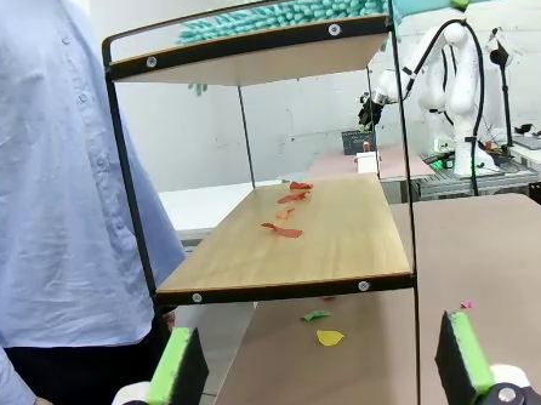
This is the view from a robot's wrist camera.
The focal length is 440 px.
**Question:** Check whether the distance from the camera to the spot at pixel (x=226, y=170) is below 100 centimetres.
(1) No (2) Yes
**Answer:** 1

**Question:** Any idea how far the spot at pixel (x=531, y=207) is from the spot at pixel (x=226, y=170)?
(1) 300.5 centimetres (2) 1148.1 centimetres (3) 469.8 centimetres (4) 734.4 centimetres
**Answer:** 1

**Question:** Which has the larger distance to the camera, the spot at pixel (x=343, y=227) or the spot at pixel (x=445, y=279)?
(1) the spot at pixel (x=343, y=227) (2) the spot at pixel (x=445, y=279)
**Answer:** 2

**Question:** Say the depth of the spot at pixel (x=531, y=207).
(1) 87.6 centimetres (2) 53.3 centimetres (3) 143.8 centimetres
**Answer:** 1

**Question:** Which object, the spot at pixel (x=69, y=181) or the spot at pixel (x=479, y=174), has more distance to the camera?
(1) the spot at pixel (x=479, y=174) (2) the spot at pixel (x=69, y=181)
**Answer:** 1

